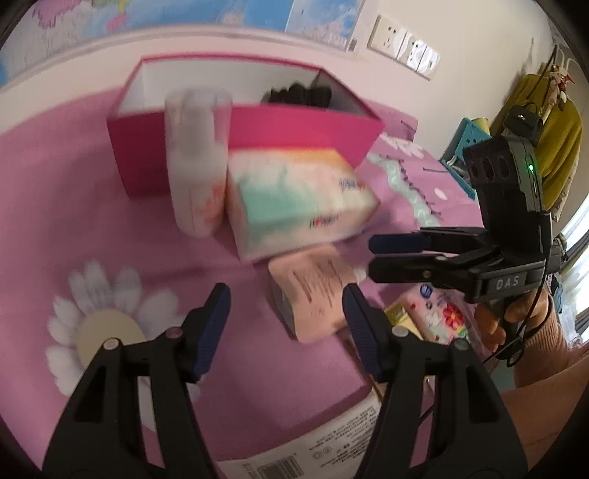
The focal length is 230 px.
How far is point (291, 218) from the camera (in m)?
0.16
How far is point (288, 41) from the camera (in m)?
0.29
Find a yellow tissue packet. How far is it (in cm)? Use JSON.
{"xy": [397, 313], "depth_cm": 15.9}
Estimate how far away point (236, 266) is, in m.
0.18
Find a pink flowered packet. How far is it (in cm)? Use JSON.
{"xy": [438, 313], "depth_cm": 15.8}
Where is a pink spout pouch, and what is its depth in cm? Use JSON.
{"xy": [313, 291], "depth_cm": 16.3}
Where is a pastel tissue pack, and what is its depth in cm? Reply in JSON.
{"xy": [294, 195], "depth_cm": 16.2}
